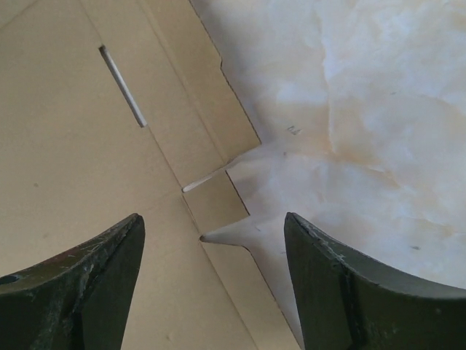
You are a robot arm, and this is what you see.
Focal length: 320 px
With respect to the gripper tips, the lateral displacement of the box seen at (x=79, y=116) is 80mm left.
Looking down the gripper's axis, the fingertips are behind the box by 66mm.
